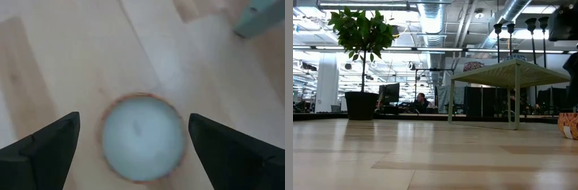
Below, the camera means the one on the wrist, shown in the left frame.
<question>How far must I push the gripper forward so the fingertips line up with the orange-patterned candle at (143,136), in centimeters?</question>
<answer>1.5</answer>
